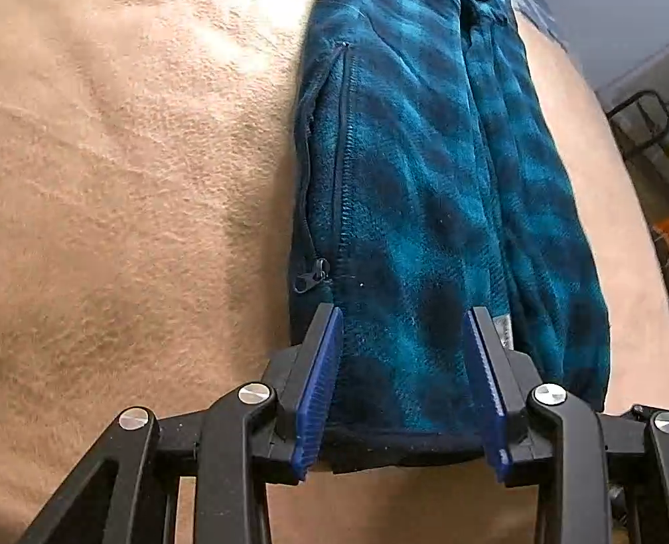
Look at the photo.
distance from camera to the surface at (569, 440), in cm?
Around 6.2 cm.
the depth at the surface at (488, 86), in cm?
Approximately 31.5 cm.
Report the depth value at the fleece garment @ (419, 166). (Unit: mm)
I'd estimate 228 mm.
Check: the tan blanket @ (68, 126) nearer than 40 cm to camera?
Yes.
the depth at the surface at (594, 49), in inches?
Estimated at 64.0 in.
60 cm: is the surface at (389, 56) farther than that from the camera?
No.
